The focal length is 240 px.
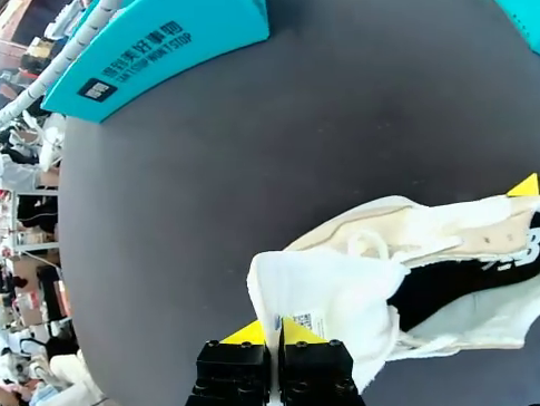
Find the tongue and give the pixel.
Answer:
(330, 296)

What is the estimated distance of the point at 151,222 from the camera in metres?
0.28

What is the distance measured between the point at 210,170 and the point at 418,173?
8.24 inches

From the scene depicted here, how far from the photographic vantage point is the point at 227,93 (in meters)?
0.25

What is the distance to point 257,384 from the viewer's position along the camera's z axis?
0.06 m

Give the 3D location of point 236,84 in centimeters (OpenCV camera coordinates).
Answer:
(-3.9, -14.1, 25.2)

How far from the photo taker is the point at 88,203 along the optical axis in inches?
13.85

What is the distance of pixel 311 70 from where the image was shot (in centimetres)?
22.3

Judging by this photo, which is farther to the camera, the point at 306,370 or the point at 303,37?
the point at 303,37

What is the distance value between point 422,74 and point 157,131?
0.33 m

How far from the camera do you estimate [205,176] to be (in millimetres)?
254

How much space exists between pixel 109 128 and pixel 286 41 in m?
0.33

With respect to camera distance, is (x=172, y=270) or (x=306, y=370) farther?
(x=172, y=270)

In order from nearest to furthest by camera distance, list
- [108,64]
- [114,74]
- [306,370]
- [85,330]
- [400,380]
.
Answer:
[306,370] → [400,380] → [108,64] → [114,74] → [85,330]

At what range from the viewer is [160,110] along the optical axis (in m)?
0.29

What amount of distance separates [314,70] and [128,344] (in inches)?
19.02

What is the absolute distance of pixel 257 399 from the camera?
0.06 m

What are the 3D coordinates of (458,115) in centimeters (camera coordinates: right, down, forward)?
(18.5, -9.4, 16.7)
